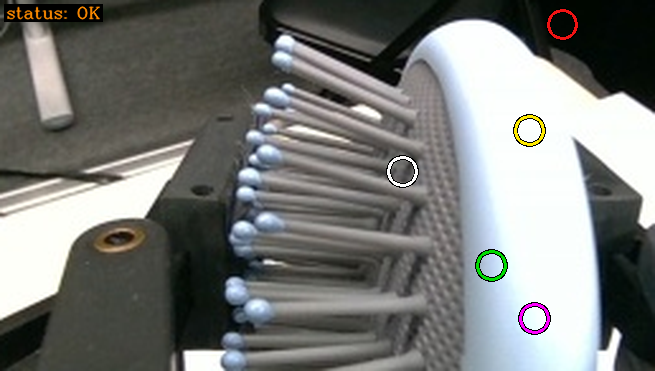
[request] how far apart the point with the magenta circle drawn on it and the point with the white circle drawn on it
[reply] Around 3.5 cm
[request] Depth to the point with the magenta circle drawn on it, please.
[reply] Around 6.4 cm
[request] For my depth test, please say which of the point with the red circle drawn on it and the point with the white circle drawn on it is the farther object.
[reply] The point with the red circle drawn on it
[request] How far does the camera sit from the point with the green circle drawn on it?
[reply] Around 6.7 cm
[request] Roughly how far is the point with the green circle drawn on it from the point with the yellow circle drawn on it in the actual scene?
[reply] Around 1.9 cm
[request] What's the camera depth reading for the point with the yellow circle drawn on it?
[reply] Around 7.2 cm
